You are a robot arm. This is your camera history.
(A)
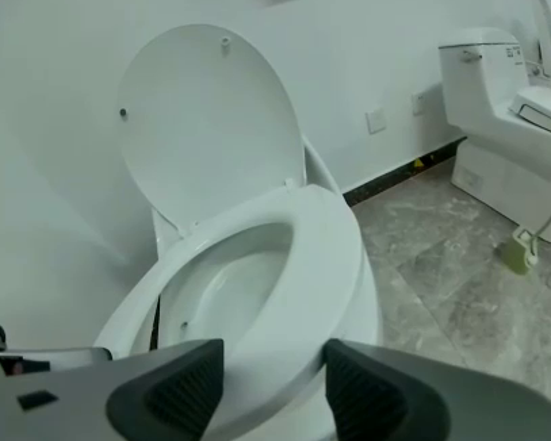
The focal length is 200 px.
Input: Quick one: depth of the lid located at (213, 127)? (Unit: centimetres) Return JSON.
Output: {"estimate_cm": 37.6}
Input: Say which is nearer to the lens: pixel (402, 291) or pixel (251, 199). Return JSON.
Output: {"estimate": "pixel (251, 199)"}
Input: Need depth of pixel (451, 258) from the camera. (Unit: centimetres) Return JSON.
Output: {"estimate_cm": 56.4}
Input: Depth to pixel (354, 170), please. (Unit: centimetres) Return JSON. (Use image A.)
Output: {"estimate_cm": 84.7}
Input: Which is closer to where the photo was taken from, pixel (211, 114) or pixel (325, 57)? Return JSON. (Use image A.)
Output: {"estimate": "pixel (211, 114)"}
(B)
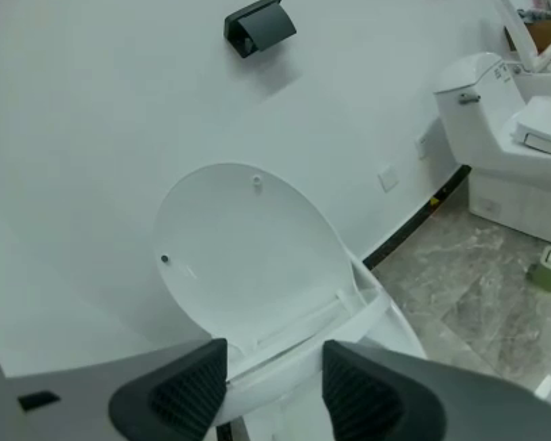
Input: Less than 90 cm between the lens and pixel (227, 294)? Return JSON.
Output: {"estimate": true}
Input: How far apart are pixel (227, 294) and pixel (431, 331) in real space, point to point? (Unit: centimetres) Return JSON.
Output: {"estimate_cm": 70.7}
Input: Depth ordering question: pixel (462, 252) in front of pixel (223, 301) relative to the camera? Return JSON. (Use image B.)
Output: {"estimate": false}
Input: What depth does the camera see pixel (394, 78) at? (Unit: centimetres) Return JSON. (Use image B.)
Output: {"estimate_cm": 65.7}
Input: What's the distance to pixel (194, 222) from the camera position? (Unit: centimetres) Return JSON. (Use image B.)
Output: {"estimate_cm": 37.4}
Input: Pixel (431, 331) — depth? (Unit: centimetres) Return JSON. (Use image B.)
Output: {"estimate_cm": 55.1}
